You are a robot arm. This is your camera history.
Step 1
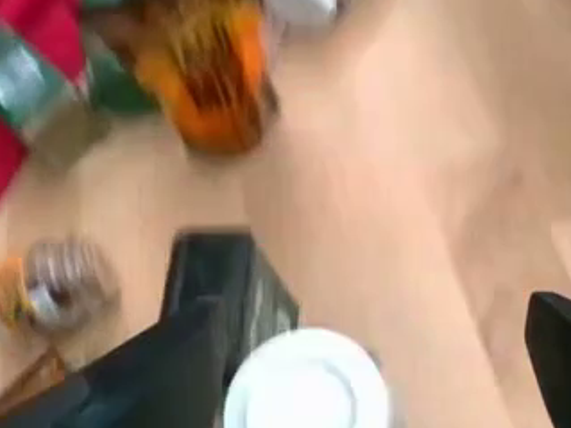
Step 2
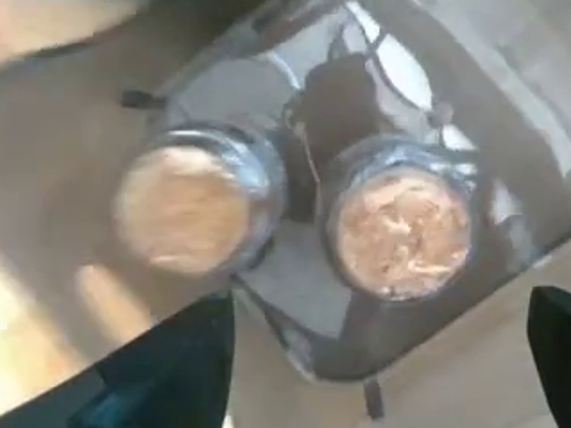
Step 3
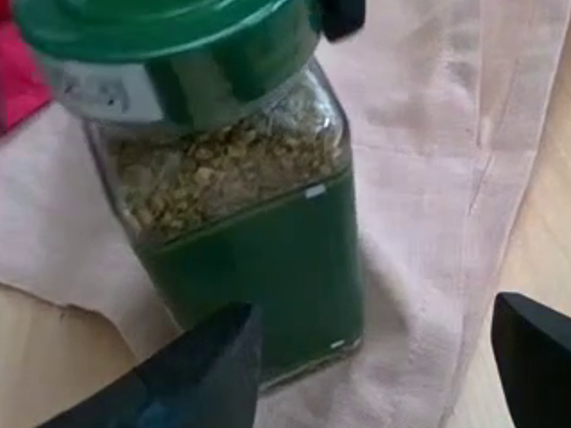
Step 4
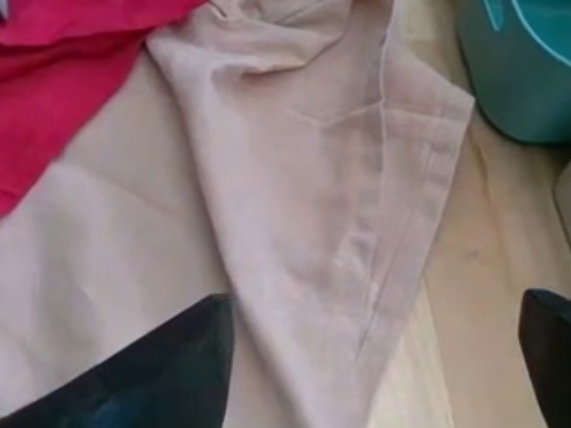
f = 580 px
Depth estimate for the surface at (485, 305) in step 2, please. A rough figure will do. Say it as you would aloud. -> twenty centimetres
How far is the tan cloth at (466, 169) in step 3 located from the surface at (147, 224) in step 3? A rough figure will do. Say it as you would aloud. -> twelve centimetres
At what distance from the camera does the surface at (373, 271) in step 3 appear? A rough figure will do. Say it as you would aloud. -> seventeen centimetres
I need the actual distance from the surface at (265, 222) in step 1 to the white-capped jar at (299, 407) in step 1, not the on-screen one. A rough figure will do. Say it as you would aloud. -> sixteen centimetres
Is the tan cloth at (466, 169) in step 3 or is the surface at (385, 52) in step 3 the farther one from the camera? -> the surface at (385, 52) in step 3
